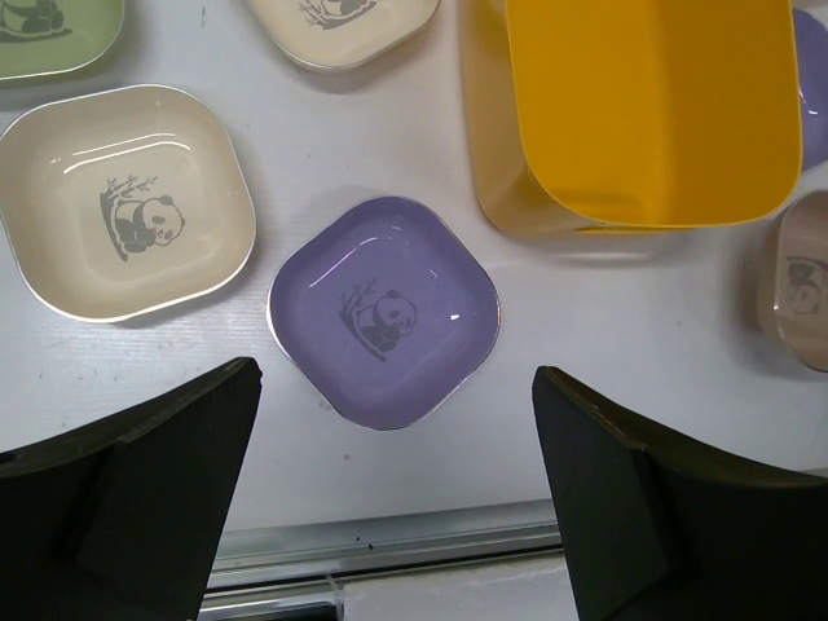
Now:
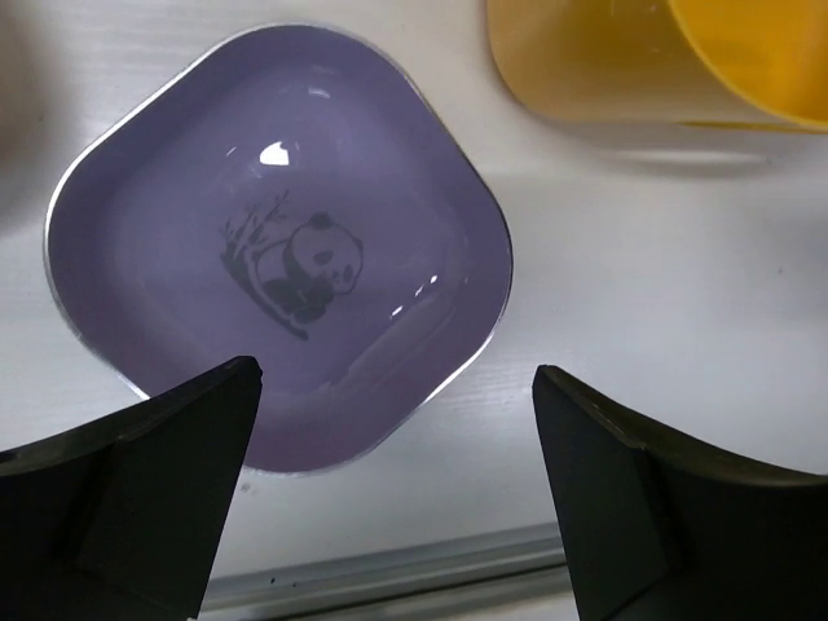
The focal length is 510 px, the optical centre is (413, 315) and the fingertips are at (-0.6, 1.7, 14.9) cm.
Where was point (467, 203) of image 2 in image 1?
[474, 280]
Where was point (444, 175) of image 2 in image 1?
[461, 268]
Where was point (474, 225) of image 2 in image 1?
[477, 292]
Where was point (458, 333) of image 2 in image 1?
[471, 352]
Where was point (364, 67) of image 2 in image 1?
[419, 215]
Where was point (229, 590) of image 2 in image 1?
[326, 543]
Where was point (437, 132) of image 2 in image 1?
[458, 246]
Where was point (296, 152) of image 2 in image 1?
[382, 258]
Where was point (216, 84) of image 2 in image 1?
[347, 225]
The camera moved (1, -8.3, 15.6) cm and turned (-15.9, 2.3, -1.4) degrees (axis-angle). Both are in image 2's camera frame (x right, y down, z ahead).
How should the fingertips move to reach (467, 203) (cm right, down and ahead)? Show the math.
Match in image 1: (474, 280)
Lens distortion: small
Corrected for the turn = (474, 280) rotated by (15.9, -2.3, 1.4) degrees = (459, 133)
Parallax in y = 133 - 203 = -70 px
Pixels from centre = 133 - 315 = -182 px
Depth = (focal length * move down - pixels from centre * move ahead) / parallax = (510 * (-8.3) - (-182) * 15.6) / (-70) = (-4233 - (-2839.2)) / (-70) = -1393.8 / (-70) = 19.9 cm
Right of the camera = (x - centre x) * depth / focal length = (467 - 413) * 19.9 / 510 = 2.1 cm
Down from the camera = (y - centre y) * depth / focal length = (203 - 315) * 19.9 / 510 = -4.4 cm
From the fingertips = (right, down, depth) - fingertips = (2.1, -4.4, 19.9) - (-0.6, 1.7, 14.9) = (2.7, -6.1, 5.0) cm
Is that point where the fingertips would close? no
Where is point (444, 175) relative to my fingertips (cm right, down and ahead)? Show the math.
Match in image 1: (461, 268)
Lens distortion: small
Corrected for the turn = (461, 268) rotated by (15.9, -2.3, 1.4) degrees = (446, 119)
Parallax in y = 119 - 175 = -56 px
Pixels from centre = 119 - 315 = -196 px
Depth = (focal length * move down - pixels from centre * move ahead) / parallax = (510 * (-8.3) - (-196) * 15.6) / (-56) = (-4233 - (-3057.6)) / (-56) = -1175.4 / (-56) = 21.0 cm
Right of the camera = (x - centre x) * depth / focal length = (444 - 413) * 21.0 / 510 = 1.3 cm
Down from the camera = (y - centre y) * depth / focal length = (175 - 315) * 21.0 / 510 = -5.8 cm
From the fingertips = (right, down, depth) - fingertips = (1.3, -5.8, 21.0) - (-0.6, 1.7, 14.9) = (1.9, -7.5, 6.1) cm
Is that point where the fingertips would close? no
